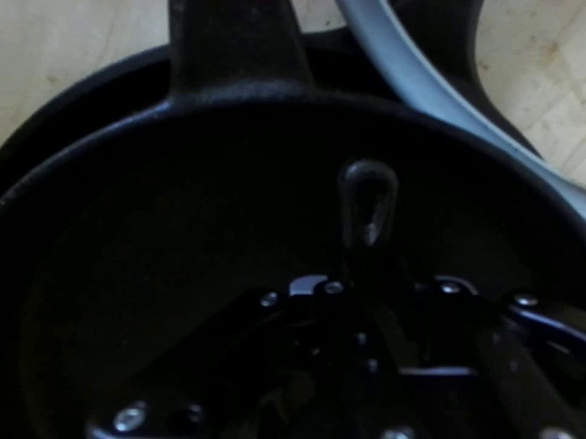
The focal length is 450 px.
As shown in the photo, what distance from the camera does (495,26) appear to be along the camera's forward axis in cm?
16.9

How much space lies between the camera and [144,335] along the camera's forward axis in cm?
18.6

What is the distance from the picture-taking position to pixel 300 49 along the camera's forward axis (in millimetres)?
126

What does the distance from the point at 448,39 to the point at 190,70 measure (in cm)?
9.0

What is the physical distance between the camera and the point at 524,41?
0.171 metres

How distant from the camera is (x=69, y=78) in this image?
6.36 inches

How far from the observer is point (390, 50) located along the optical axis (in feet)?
0.475

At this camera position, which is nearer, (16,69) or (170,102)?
(170,102)

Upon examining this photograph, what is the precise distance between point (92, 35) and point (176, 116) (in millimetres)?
62

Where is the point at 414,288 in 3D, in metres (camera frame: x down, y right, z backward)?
(0.021, 0.037, -0.136)

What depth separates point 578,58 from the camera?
17.3 cm

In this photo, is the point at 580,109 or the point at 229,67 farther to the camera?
the point at 580,109

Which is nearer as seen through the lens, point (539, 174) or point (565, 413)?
point (565, 413)

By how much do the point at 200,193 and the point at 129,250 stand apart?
0.118 feet

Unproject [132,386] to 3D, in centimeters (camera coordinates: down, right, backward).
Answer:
(3.3, -3.2, -8.8)

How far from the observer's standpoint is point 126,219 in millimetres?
166

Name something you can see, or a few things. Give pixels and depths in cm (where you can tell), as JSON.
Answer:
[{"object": "black pan", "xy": [162, 202], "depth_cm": 16.5}, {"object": "measuring spoon", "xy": [368, 189]}]

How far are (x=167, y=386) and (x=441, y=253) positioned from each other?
0.129 meters
